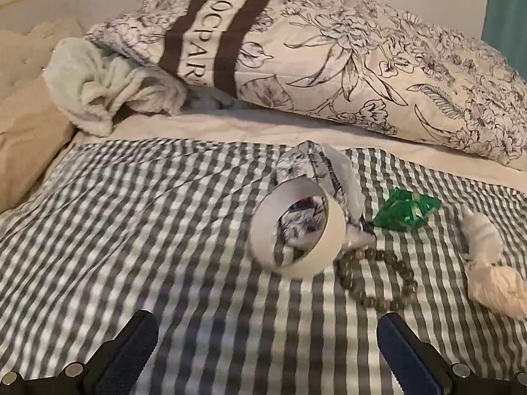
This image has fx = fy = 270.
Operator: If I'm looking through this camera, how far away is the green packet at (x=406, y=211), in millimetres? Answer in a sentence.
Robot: The camera is separated from the green packet at (x=406, y=211) by 254 mm.
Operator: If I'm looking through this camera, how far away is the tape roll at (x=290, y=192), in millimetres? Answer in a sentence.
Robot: The camera is separated from the tape roll at (x=290, y=192) by 252 mm.
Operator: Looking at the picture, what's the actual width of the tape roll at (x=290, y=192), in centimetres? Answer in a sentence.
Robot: Width-wise, the tape roll at (x=290, y=192) comes in at 8 cm.
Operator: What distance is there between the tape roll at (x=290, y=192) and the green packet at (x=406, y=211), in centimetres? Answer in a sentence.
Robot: The segment joining the tape roll at (x=290, y=192) and the green packet at (x=406, y=211) has a length of 13 cm.
